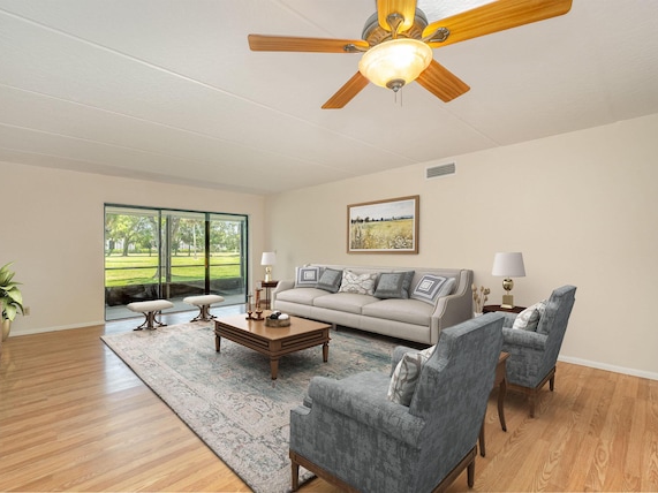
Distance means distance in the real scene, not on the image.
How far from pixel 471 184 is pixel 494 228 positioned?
66 cm

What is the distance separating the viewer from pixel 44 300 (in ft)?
15.8

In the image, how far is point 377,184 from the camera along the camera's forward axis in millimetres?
5602

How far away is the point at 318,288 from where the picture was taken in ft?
19.0

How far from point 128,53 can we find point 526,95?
9.92 ft

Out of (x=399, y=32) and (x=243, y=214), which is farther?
(x=243, y=214)

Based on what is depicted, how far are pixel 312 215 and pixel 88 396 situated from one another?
15.5ft

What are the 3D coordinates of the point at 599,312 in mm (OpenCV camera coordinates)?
(2857, 702, 3600)

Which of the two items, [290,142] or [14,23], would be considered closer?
[14,23]

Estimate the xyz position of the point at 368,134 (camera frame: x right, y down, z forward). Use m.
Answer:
(0.43, -1.26, 3.72)

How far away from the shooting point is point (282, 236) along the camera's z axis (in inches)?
289

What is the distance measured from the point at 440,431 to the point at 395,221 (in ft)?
13.7

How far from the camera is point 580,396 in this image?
2.89 metres

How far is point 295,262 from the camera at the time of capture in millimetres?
7069

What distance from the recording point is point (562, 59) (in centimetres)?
230

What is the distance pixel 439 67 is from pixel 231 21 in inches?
46.5

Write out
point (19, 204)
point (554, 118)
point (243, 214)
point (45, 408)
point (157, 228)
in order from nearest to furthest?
point (45, 408)
point (554, 118)
point (19, 204)
point (157, 228)
point (243, 214)

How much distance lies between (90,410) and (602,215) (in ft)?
16.6

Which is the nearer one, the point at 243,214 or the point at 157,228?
the point at 157,228

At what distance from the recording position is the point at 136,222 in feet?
19.5

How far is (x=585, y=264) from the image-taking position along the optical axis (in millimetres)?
3672

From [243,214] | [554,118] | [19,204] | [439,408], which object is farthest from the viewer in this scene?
[243,214]

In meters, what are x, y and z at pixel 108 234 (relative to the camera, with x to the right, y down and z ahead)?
(-3.83, -0.21, 5.61)
